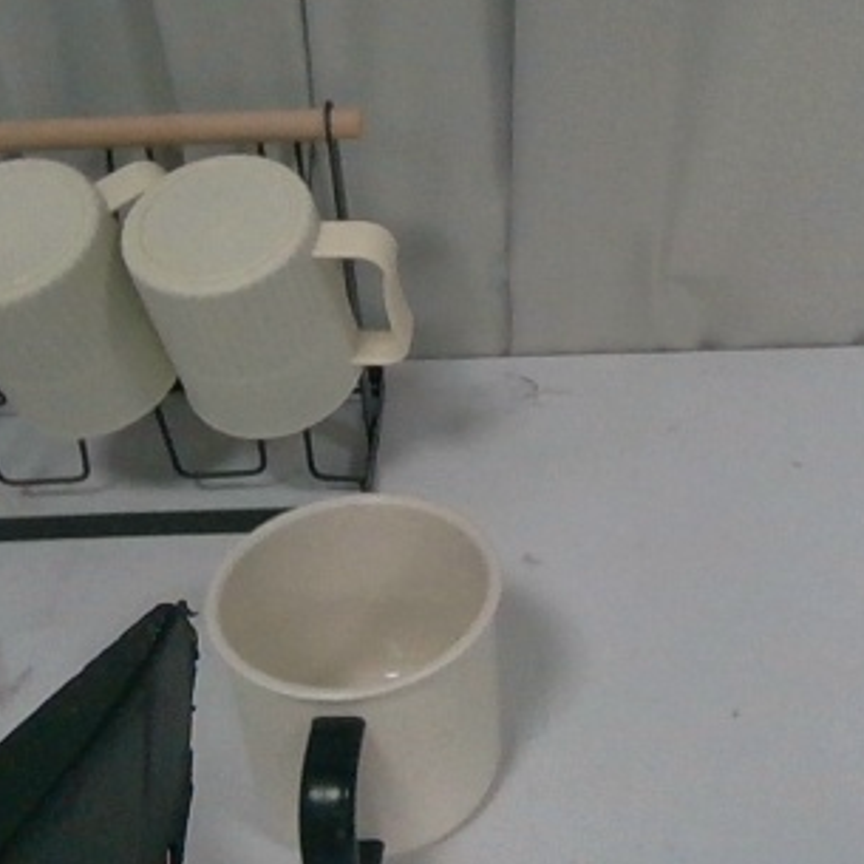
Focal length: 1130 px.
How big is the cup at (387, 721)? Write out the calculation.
True size ≈ 12.0 cm
Opposite edges: (327, 502), (422, 846)
Size in pixels = √((422 - 327)² + (846 - 502)²) = 357 px
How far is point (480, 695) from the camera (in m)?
0.358
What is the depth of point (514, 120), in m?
0.561
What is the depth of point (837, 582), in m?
0.490
